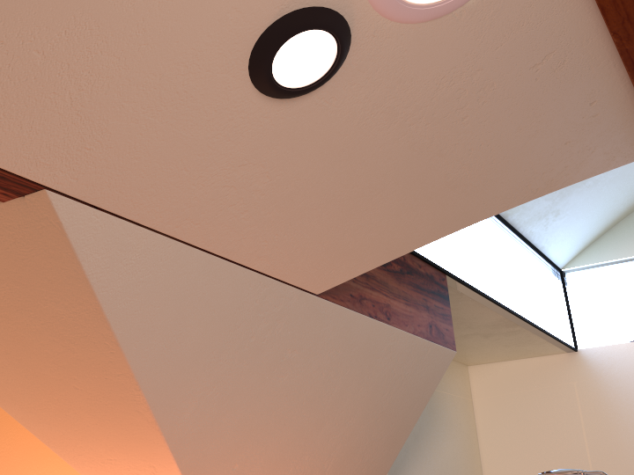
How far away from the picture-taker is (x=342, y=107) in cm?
185

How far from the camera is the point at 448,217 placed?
2494mm

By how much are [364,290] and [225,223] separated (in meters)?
0.94

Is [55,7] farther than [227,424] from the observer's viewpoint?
No

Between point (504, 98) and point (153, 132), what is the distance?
3.31 ft

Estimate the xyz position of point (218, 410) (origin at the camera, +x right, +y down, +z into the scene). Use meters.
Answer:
(-0.29, 0.52, 2.31)

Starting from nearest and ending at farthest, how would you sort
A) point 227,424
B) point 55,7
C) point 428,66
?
point 55,7 → point 428,66 → point 227,424

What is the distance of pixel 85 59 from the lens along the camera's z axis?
1.40m

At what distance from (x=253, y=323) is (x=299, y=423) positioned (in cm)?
60

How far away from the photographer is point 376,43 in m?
1.74

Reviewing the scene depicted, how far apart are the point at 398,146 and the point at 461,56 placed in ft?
0.94

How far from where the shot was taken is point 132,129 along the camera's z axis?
1.57 metres

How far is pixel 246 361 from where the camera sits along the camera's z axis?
231cm

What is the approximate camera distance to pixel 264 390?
8.03 feet

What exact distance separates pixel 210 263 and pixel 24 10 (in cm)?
89

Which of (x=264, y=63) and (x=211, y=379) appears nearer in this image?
(x=264, y=63)

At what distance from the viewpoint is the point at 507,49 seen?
197 cm

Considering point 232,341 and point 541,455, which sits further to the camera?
point 541,455

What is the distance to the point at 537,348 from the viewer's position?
538 centimetres

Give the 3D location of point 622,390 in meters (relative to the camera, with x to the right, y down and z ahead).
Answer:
(2.06, 1.03, 5.32)

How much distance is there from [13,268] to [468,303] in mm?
2766

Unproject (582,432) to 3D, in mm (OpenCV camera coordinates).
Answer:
(1808, 1331, 5374)

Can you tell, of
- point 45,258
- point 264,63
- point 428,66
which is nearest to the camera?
point 264,63
